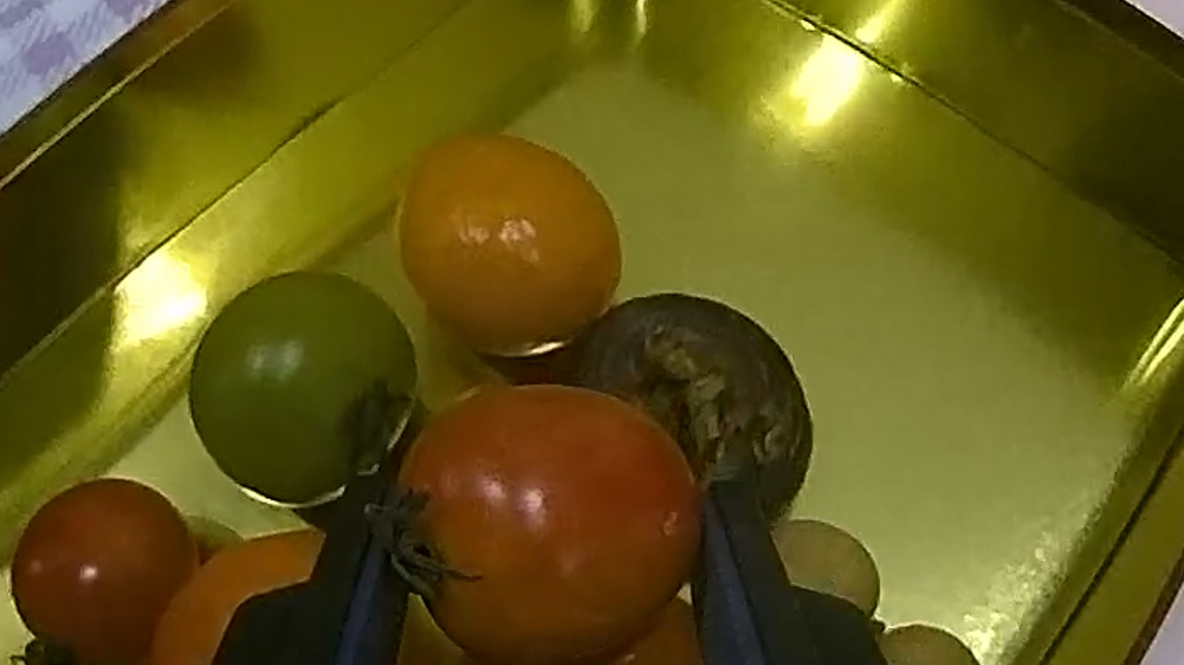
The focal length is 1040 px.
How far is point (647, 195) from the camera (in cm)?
19.9
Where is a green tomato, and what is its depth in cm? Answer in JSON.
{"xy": [291, 363], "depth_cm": 15.1}
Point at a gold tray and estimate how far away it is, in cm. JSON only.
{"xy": [1028, 242], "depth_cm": 18.5}
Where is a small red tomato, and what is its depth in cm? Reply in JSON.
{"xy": [96, 568], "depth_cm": 13.9}
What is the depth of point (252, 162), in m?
0.208
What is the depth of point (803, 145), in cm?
20.3
